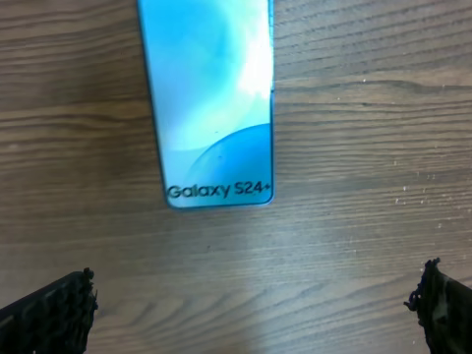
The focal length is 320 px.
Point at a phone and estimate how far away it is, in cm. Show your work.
Position in the image: (207, 35)
Endpoints: (153, 104), (273, 102)
Apparent span = √((273 − 153)² + (104 − 102)²) = 120 px
Physical span ≈ 7.3 cm
Depth = focal length × physical span / apparent span = 320 × 7.3 / 120 = 19.5 cm
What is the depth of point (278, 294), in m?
0.264
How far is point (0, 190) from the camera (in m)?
0.216
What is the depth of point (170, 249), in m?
0.242
